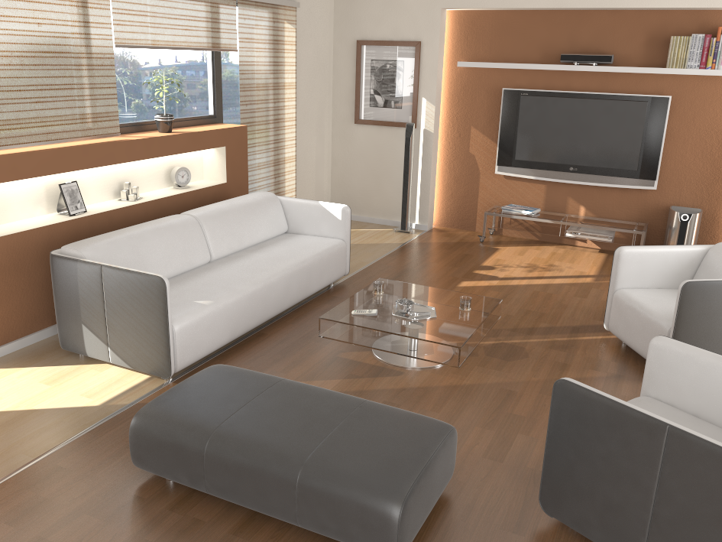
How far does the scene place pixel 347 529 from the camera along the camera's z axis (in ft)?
8.21

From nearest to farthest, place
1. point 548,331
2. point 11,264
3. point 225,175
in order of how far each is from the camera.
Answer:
point 11,264 → point 548,331 → point 225,175

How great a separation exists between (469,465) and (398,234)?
4.36 meters

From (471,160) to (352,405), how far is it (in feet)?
16.1

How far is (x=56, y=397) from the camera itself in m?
3.68

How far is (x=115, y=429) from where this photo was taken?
3.39m

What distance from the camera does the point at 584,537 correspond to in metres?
2.72

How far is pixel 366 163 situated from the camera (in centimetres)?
766

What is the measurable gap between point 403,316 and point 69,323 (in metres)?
2.01

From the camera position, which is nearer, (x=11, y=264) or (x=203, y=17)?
(x=11, y=264)

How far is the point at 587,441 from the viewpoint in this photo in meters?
2.56

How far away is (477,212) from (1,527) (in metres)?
5.78

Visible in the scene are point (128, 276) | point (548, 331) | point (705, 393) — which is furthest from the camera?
point (548, 331)

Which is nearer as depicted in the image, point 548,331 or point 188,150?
point 548,331

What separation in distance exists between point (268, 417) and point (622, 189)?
514cm

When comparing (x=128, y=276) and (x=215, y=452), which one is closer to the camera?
(x=215, y=452)

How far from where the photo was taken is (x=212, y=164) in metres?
5.97

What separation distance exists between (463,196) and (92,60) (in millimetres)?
4231

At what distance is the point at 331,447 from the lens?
266cm

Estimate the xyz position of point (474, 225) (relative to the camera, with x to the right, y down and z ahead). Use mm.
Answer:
(1260, -511, 7555)

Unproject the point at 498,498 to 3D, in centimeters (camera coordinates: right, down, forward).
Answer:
(60, 99, 295)

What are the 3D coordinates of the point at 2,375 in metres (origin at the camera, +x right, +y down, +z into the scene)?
(-2.07, 0.60, 3.91)

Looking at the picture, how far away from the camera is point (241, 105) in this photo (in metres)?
6.10
